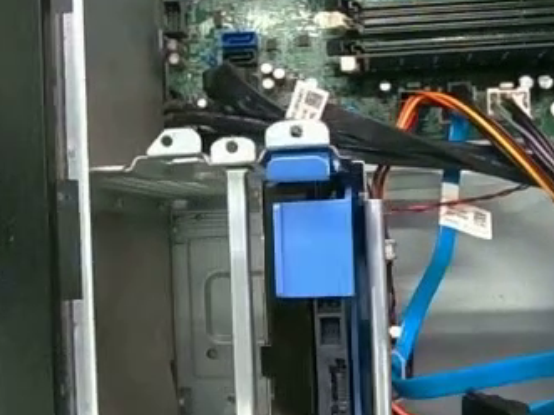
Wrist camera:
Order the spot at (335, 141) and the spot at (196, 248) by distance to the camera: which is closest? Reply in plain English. The spot at (335, 141) is closest.
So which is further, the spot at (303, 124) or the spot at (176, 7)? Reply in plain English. The spot at (176, 7) is the more distant one.
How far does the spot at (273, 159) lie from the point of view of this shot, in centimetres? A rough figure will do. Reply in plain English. 18 cm.
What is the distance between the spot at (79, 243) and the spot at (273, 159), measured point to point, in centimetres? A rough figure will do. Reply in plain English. Estimated: 6 cm.
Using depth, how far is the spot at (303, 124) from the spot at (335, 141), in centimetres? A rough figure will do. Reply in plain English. Just about 8 cm.
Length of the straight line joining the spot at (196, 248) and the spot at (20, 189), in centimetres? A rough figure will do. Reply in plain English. Roughly 17 cm.
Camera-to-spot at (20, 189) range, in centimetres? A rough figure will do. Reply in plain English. I'd estimate 17 cm.
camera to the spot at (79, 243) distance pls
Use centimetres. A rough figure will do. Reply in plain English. 18 cm from the camera.
